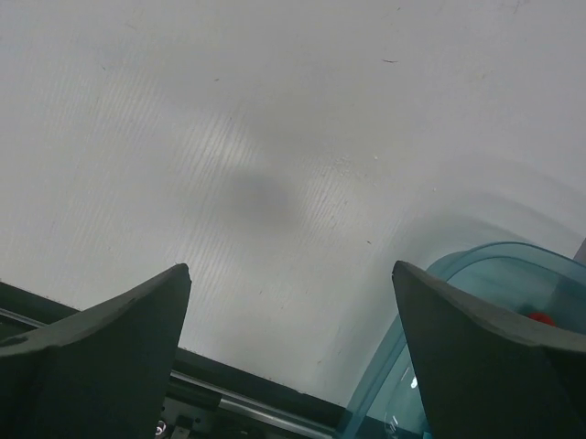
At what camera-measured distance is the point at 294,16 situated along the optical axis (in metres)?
0.316

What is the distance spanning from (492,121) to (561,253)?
168 mm

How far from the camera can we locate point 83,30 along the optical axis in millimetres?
300

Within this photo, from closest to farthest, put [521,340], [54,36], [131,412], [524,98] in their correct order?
1. [521,340]
2. [131,412]
3. [54,36]
4. [524,98]

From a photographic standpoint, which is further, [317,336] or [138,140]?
[317,336]

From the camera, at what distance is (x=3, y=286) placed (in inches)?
13.39

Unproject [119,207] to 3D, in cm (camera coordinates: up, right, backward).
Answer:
(1.6, -16.4, -33.4)

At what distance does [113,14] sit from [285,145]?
18.3cm

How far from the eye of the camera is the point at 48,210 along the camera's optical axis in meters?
0.329

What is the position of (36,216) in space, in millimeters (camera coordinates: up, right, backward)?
(8, -240, -329)

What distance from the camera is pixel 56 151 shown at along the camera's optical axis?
0.317m

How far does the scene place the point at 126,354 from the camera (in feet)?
0.293

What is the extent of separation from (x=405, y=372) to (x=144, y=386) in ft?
1.181

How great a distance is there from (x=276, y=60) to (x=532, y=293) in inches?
14.21

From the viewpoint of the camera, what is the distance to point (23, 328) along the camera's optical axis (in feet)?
1.143

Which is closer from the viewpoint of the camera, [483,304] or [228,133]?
[483,304]

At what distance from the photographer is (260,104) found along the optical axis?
328 mm

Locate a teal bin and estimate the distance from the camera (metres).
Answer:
(494,281), 0.380 metres
